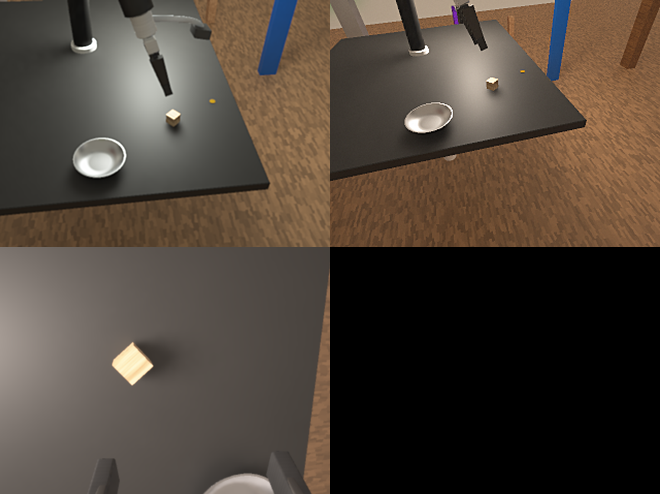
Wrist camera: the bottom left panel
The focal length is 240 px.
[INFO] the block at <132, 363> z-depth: 25.3 cm.
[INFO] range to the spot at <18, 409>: 27.7 cm.
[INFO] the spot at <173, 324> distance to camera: 27.9 cm.
